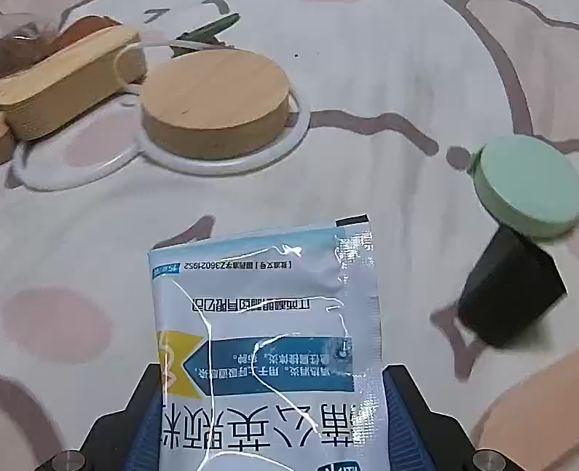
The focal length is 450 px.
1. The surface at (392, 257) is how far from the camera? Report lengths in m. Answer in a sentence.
In this image, the depth of the surface at (392, 257) is roughly 0.154 m.
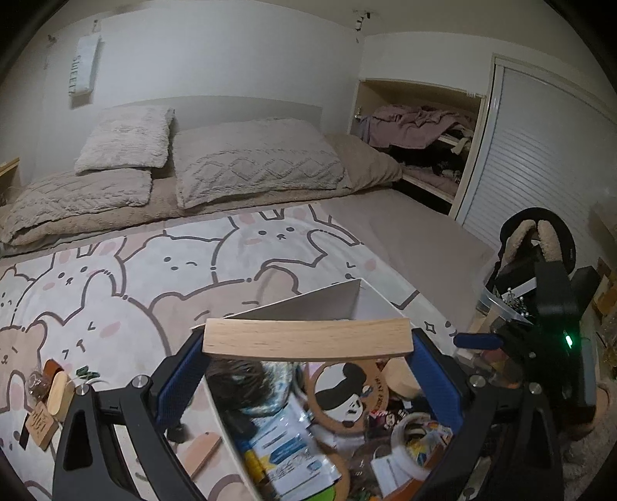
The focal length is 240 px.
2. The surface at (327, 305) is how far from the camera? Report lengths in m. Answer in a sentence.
In this image, the depth of the surface at (327, 305) is roughly 0.356 m.
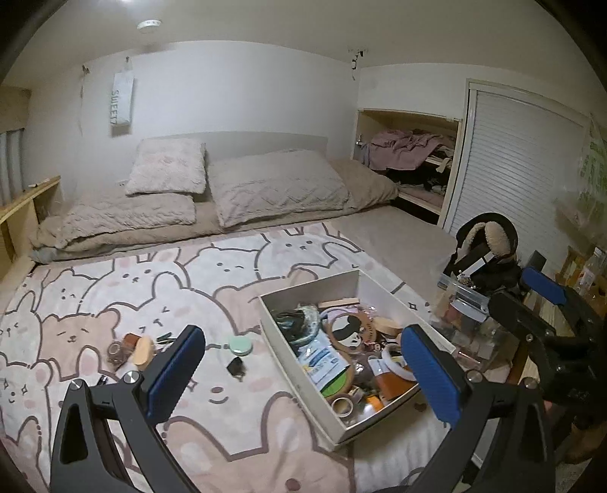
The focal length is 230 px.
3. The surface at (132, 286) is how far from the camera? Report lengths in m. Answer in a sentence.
In this image, the depth of the surface at (132, 286) is roughly 0.582 m.
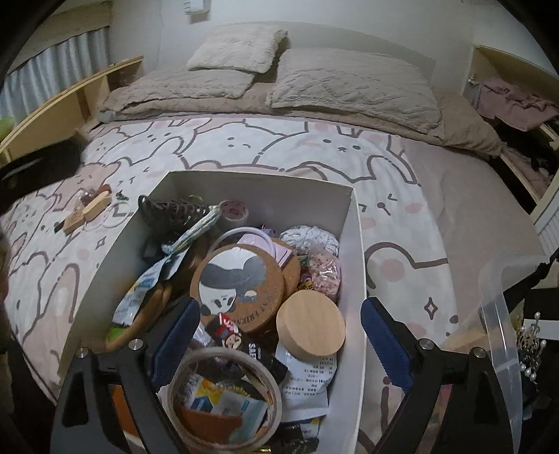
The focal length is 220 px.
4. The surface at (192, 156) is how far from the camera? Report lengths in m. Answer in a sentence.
In this image, the depth of the surface at (192, 156) is roughly 0.494 m.
